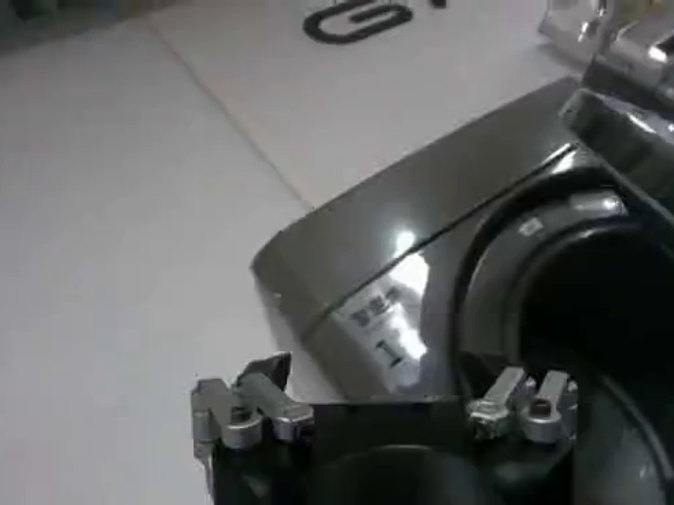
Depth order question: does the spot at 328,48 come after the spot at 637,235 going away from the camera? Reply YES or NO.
YES
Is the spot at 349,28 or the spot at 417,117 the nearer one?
spot at 417,117
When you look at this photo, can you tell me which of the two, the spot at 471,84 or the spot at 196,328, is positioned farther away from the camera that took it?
spot at 471,84
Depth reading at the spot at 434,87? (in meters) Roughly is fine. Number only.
2.1
